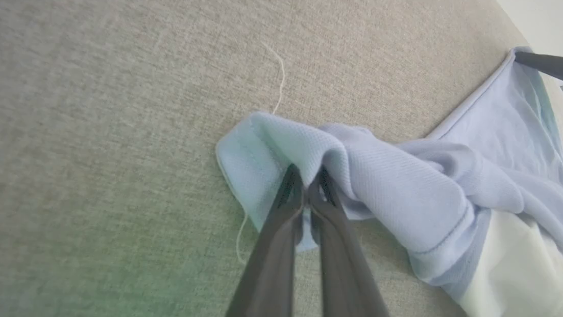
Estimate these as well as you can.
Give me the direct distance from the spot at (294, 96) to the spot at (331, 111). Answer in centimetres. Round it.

Around 2 centimetres, point to point.

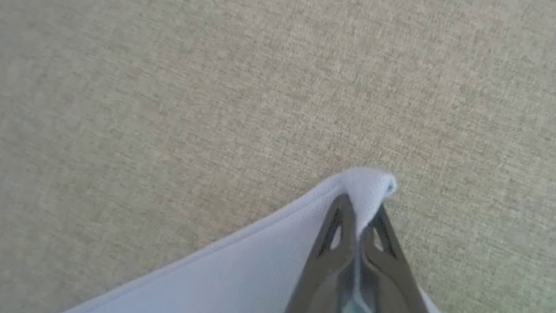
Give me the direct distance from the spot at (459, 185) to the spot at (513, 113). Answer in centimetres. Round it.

Around 3 centimetres, point to point.

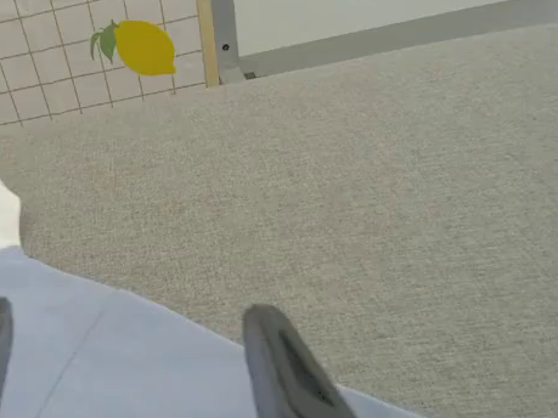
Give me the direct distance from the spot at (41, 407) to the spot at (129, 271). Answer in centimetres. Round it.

Around 8 centimetres, point to point.

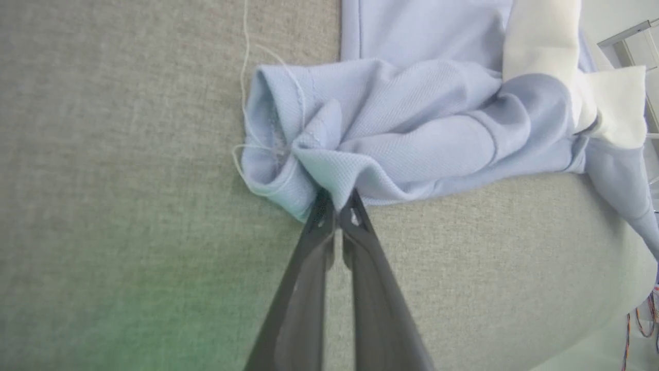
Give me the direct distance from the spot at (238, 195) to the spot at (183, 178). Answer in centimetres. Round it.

Around 2 centimetres, point to point.

